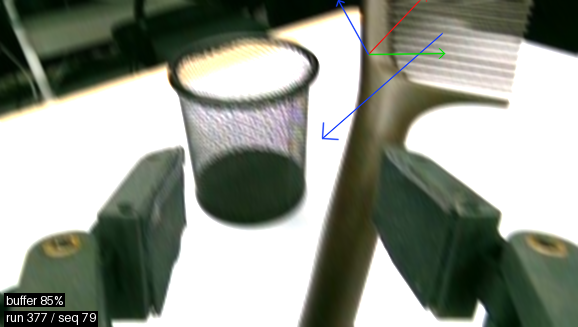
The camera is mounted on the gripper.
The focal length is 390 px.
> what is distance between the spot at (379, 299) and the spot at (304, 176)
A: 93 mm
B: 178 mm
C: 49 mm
A
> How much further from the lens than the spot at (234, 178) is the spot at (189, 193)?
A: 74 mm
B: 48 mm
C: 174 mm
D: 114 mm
B
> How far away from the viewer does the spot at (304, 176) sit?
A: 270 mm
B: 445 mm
A
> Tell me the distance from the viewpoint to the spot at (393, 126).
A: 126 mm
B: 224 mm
A
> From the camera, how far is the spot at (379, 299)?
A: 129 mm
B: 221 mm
B
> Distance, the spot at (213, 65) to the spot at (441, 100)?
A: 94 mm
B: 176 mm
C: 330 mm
B
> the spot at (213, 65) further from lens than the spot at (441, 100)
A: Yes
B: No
A
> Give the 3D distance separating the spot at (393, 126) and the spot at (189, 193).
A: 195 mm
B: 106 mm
A
